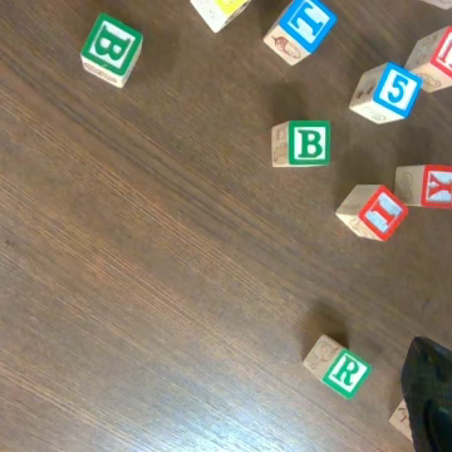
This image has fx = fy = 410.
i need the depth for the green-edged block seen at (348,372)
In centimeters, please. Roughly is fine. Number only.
30
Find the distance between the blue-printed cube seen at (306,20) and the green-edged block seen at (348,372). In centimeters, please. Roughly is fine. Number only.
25
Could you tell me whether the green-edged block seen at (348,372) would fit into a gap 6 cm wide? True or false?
true
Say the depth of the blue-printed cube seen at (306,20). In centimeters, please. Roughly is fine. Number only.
27
